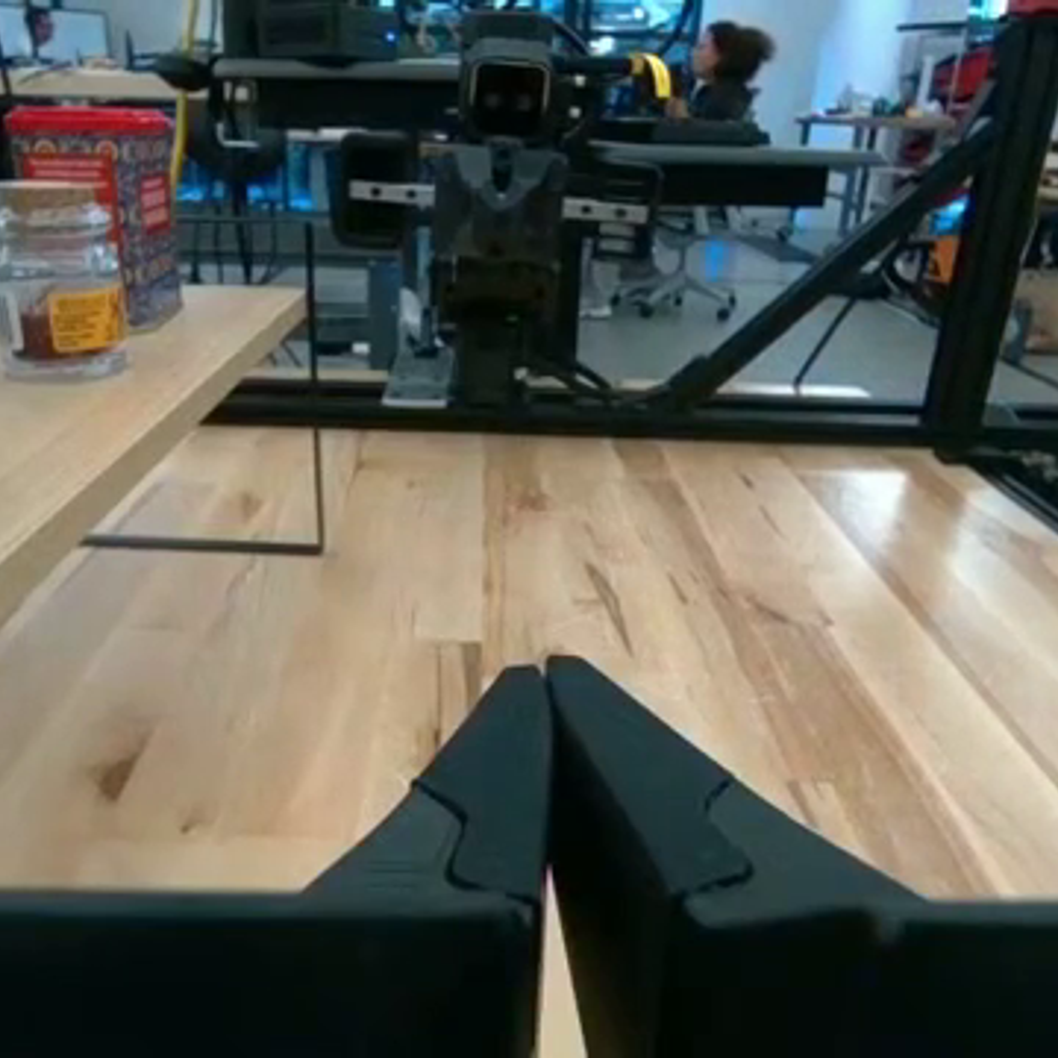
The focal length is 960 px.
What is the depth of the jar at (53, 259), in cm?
30.2
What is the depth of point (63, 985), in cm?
3.5
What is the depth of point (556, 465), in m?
0.733
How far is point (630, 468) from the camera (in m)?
0.732
